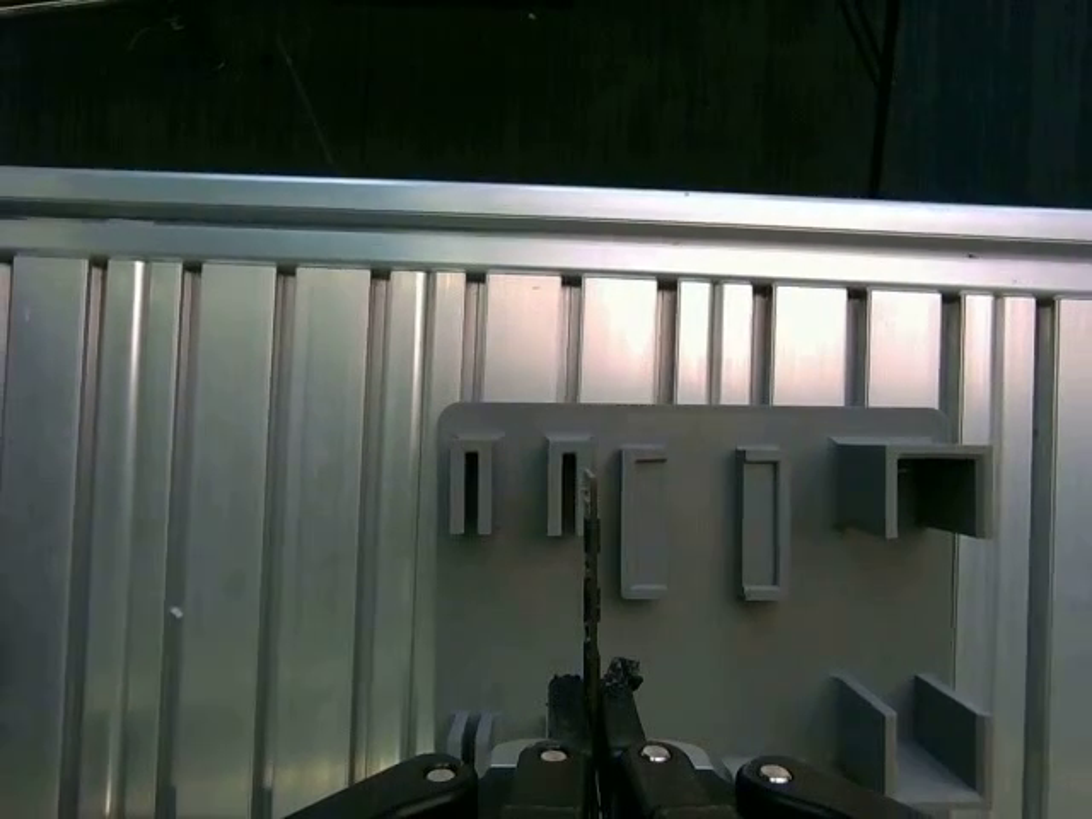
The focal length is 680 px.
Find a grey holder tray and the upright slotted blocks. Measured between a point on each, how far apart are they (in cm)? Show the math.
Grey holder tray: pixel (512, 630), depth ≈ 26.8 cm
Upright slotted blocks: pixel (644, 522), depth ≈ 26.0 cm
Gap in the image plane ≈ 6.7 cm
Depth gap = 26.8 - 26.0 = 0.8 cm
Total distance = √(gap in the image plane² + depth gap²) = √(6.7² + 0.8²) = 6.7 cm
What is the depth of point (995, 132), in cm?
108.7
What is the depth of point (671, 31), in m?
1.08
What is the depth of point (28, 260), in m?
0.27
